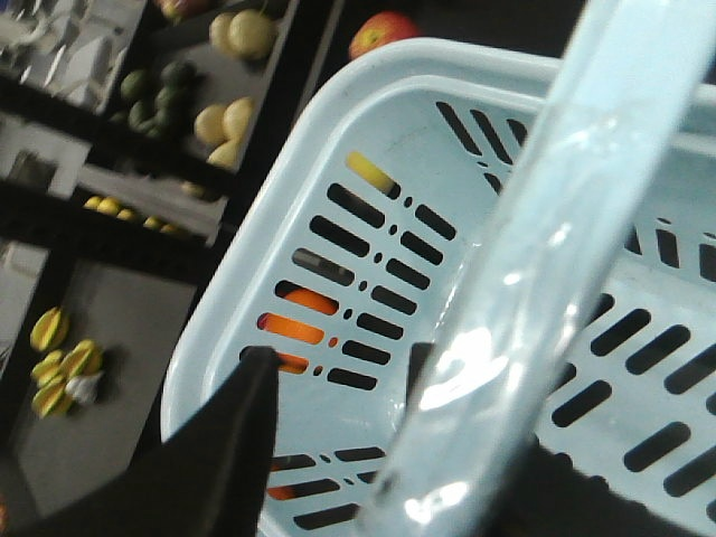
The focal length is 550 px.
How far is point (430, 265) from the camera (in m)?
0.316
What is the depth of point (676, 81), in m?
0.070
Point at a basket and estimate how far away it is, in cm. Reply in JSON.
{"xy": [378, 195], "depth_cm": 27.4}
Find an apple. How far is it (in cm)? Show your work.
Position in the image: (388, 27)
Edge pixels: (351, 41), (411, 20)
Size in pixels = sqrt((411 - 351)**2 + (41 - 20)**2) = 64 px
True size ~ 7.8 cm
Depth = focal length * true size / size in pixels = 550 * 7.8 / 64 = 67.0 cm
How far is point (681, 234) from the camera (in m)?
0.222
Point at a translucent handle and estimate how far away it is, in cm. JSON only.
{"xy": [523, 297], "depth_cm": 7.2}
